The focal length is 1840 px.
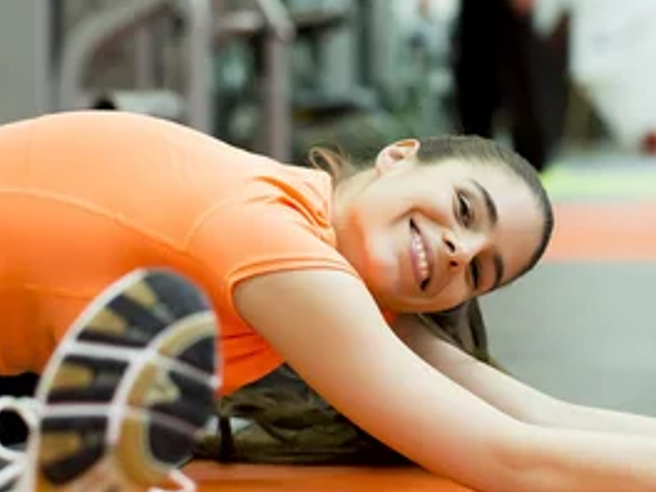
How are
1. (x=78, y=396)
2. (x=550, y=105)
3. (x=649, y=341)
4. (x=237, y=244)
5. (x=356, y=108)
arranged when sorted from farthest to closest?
1. (x=550, y=105)
2. (x=356, y=108)
3. (x=649, y=341)
4. (x=237, y=244)
5. (x=78, y=396)

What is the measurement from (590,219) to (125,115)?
6.01 m

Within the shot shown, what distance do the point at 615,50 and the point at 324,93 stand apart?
31.1 feet

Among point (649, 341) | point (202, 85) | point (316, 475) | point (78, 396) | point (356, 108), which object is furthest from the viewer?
point (356, 108)

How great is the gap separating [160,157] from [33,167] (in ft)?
0.51

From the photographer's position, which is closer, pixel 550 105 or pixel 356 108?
pixel 356 108

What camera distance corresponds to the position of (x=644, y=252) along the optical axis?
21.7 ft

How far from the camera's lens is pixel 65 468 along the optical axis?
4.97ft

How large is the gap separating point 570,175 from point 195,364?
36.0 ft

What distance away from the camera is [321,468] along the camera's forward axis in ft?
9.27

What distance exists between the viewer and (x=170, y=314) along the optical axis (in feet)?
5.05

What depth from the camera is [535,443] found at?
227 centimetres

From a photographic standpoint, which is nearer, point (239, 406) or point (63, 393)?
point (63, 393)

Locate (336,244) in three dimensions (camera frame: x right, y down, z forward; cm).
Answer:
(1, 0, 230)

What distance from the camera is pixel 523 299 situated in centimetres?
515

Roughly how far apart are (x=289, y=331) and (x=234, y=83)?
30.8ft

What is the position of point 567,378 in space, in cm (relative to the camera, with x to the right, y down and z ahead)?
(49, 27, 374)

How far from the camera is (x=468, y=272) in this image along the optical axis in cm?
222

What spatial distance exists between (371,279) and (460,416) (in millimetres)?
226

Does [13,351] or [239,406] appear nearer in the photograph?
[13,351]

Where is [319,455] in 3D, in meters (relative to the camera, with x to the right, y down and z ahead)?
(-0.01, 0.32, 2.85)

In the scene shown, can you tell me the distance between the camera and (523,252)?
87.6 inches

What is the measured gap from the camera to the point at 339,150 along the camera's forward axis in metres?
2.52
